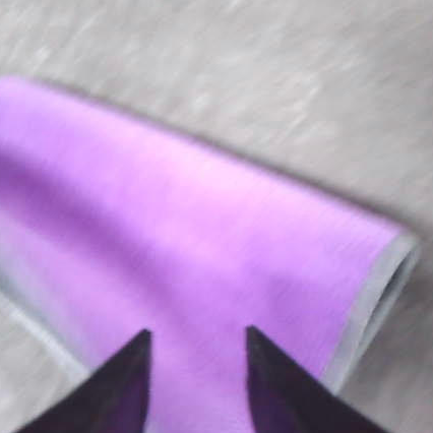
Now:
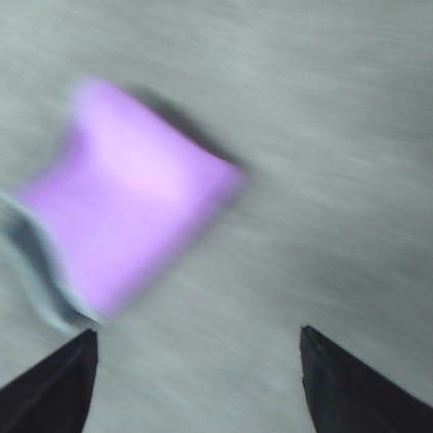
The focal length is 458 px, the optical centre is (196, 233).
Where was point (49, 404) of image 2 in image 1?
on the gripper
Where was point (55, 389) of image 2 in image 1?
on the gripper
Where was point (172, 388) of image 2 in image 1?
hidden
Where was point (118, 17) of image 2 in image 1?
out of view
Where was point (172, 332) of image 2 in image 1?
hidden
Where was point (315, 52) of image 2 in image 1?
out of view
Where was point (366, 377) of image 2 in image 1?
on the gripper
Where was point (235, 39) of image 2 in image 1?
out of view
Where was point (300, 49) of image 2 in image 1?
out of view
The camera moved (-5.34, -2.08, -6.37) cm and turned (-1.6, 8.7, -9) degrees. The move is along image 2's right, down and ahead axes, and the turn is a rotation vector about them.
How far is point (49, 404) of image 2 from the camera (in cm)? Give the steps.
In image 1: it moves with the camera, so can't triangulate
Depth by eye ≈ 9.1 cm
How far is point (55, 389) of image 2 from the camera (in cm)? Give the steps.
In image 1: it moves with the camera, so can't triangulate
Depth by eye ≈ 9.3 cm
